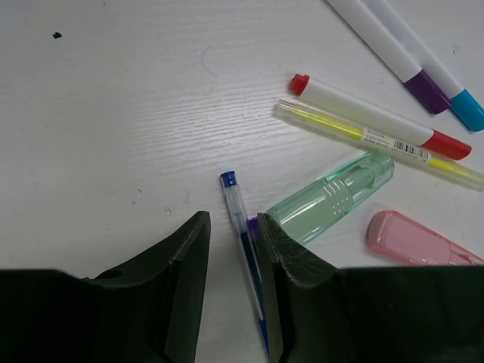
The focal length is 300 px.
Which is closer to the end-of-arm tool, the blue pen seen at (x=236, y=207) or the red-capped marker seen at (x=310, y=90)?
The blue pen

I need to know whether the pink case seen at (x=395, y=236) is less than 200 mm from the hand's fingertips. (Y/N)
Y

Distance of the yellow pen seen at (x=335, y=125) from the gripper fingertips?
Approximately 84 mm

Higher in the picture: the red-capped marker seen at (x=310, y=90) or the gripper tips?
The red-capped marker seen at (x=310, y=90)

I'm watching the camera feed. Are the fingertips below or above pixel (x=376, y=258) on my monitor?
Above

